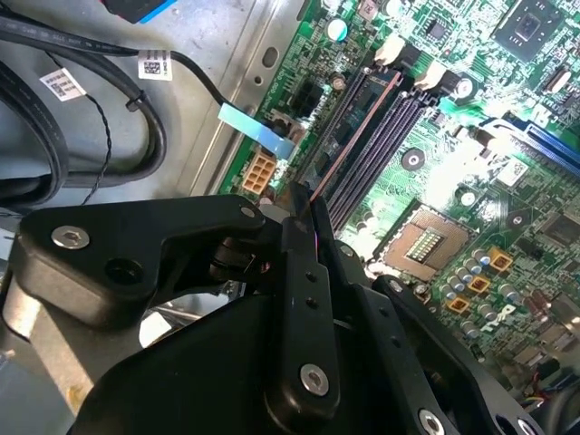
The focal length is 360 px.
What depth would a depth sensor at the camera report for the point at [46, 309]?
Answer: 66 mm
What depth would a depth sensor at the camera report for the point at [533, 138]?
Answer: 169 mm
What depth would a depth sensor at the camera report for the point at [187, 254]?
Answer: 96 mm
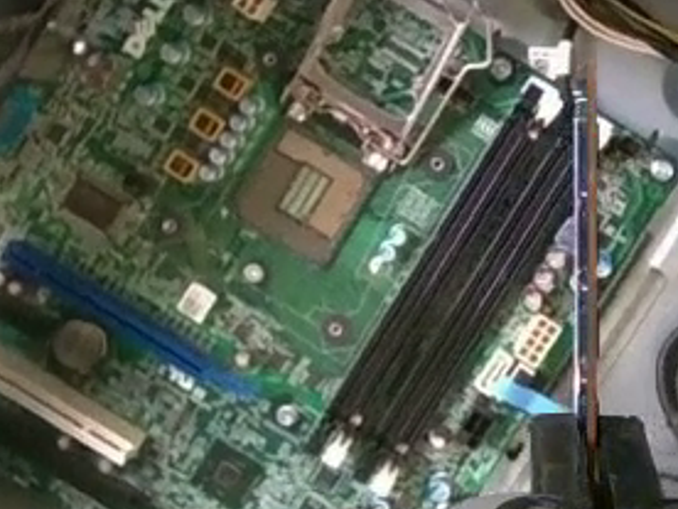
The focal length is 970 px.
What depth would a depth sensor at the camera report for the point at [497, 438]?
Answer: 380 mm
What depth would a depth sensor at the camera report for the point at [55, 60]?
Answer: 389 mm
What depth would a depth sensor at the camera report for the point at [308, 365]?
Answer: 390 mm
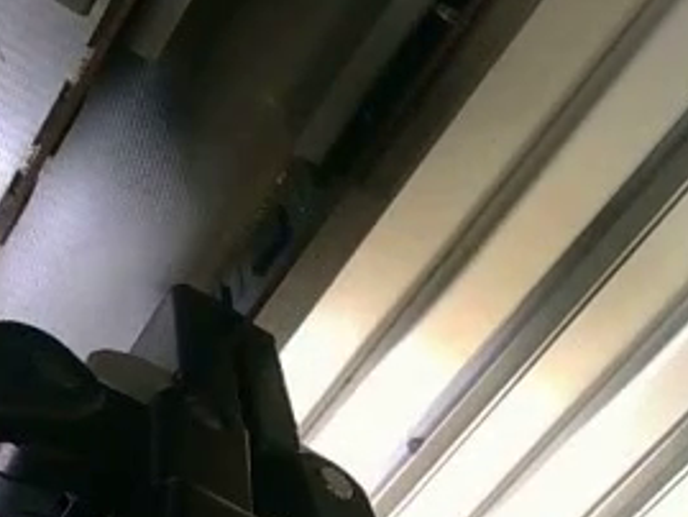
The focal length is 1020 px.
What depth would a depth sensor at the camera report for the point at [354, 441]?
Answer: 188 mm
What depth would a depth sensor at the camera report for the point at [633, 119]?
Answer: 172 mm
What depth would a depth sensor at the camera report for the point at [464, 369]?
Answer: 185 mm
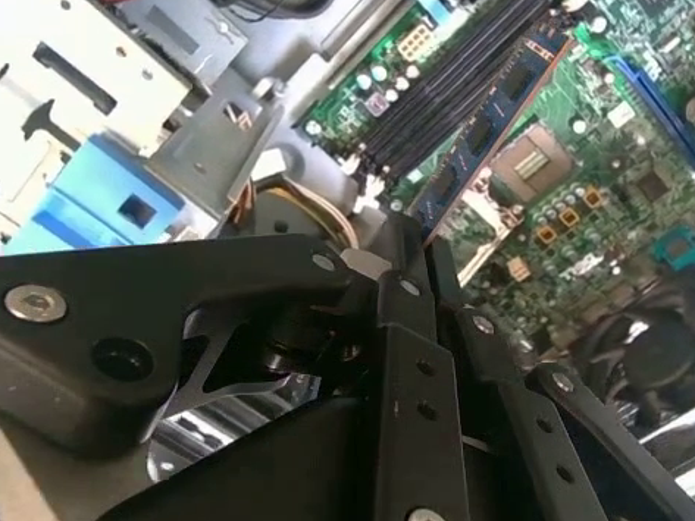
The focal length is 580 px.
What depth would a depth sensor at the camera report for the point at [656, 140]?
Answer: 345 mm
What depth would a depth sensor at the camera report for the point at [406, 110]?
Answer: 340 mm
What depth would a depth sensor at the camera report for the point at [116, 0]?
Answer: 282 mm
